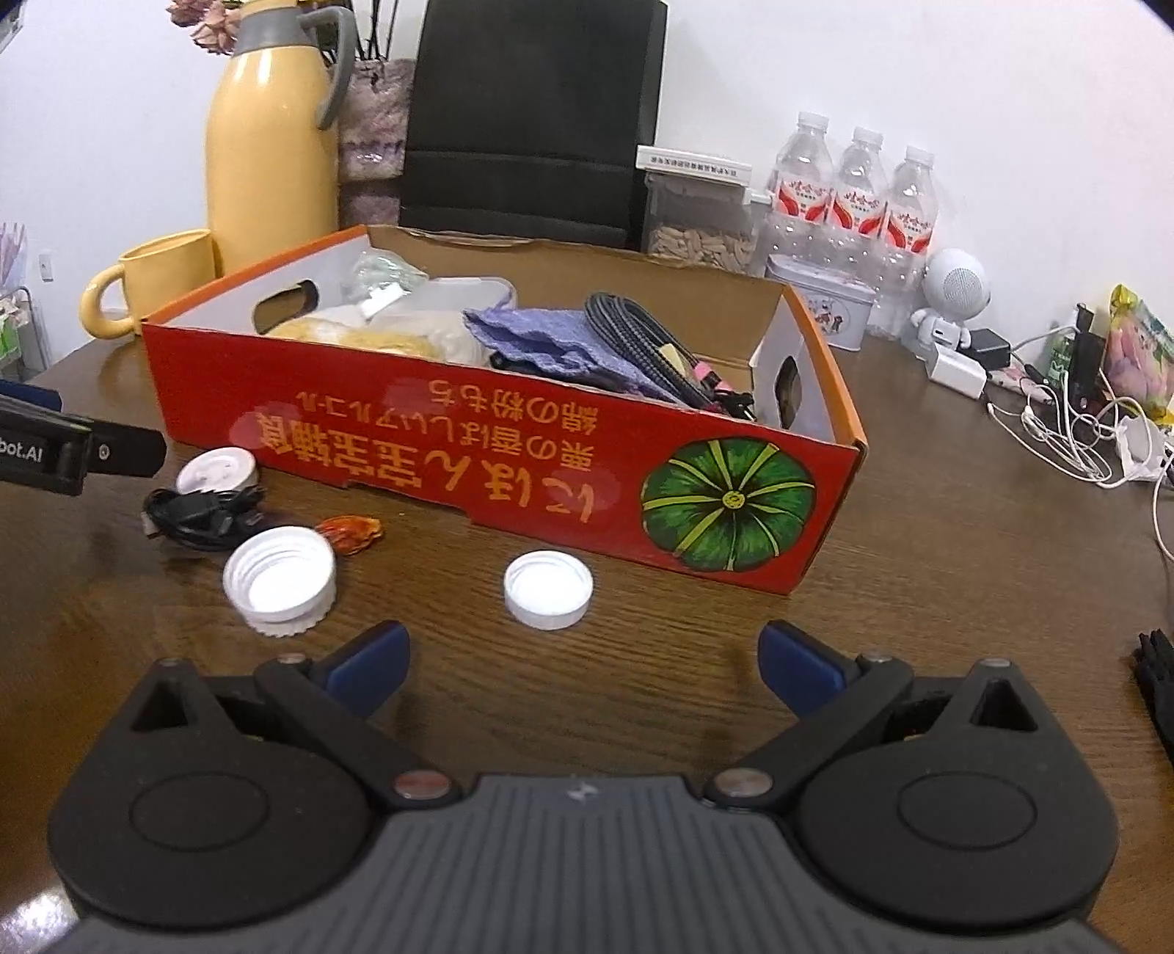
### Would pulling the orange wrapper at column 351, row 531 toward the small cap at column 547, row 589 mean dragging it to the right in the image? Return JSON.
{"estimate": "yes"}

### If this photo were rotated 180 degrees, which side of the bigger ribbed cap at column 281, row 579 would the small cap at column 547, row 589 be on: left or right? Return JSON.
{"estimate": "left"}

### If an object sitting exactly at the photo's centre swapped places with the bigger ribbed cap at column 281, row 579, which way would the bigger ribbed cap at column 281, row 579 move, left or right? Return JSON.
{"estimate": "right"}

